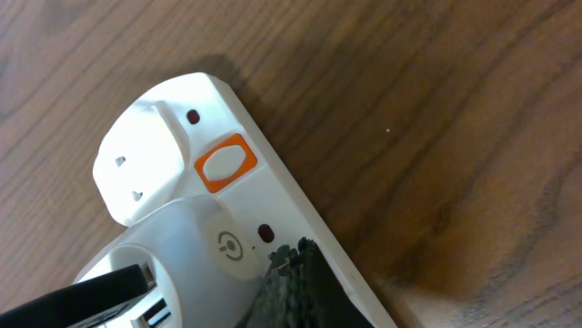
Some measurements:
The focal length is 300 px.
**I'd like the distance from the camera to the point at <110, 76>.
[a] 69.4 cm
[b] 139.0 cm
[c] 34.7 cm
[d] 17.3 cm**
[d]

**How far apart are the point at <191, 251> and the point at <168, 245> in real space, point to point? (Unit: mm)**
6 mm

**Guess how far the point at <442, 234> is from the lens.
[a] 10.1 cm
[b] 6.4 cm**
[a]

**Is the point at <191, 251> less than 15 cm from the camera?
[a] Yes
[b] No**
[a]

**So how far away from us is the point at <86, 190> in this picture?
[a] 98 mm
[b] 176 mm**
[b]

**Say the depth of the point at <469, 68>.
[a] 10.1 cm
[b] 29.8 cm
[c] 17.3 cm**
[a]

